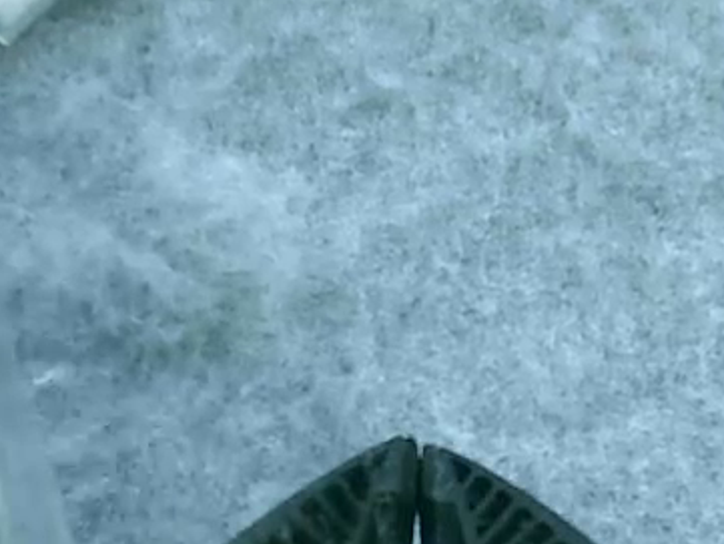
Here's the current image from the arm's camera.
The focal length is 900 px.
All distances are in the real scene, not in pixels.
Going straight from the point at (123,502) to the point at (29,37) covers 0.081 m.
The point at (251,229) lies at roughly 0.156 m from the camera.
Seen from the camera, the point at (29,37) lies at a depth of 0.166 m.
The point at (19,314) is at a depth of 0.156 m.
The 3D distance between the point at (474,442) and the point at (251,229) comes to 0.052 m.
The estimated depth of the point at (406,179) from the camera is 0.157 m.
